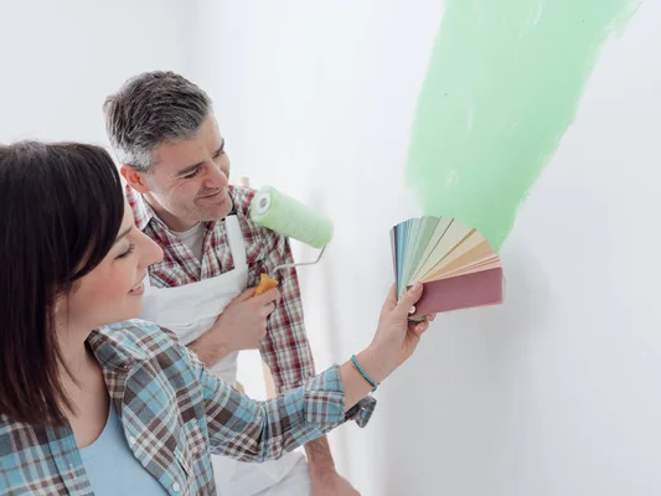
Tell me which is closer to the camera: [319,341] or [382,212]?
[382,212]

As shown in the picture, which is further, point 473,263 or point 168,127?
point 168,127

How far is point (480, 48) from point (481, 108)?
0.08 meters

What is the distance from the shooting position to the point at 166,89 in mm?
1093

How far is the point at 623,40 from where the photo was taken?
682mm

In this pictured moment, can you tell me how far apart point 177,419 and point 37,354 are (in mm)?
224

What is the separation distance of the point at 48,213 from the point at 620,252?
1.95 feet

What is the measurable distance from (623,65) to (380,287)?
23.3 inches

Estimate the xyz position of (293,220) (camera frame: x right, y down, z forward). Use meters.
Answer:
(-0.07, -0.05, 1.21)

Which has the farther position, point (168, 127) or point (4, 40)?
point (4, 40)

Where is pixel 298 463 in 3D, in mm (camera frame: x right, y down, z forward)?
(-63, 421, 1286)

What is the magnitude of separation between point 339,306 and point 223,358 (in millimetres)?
259

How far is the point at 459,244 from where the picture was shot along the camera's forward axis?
844mm

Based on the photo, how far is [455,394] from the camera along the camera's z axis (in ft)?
3.23

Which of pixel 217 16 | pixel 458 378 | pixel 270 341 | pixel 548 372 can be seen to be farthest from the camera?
pixel 217 16

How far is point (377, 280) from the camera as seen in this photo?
3.87 ft

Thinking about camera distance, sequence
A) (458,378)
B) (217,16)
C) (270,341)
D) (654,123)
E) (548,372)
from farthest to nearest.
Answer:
(217,16)
(270,341)
(458,378)
(548,372)
(654,123)

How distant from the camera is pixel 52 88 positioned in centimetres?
232

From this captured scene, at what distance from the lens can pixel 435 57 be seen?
0.95 m

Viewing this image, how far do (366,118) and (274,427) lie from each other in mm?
552

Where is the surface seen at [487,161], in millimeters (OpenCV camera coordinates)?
(208, -114, 874)

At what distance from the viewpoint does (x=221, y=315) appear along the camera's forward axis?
48.6 inches

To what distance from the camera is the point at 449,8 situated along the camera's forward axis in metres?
0.92
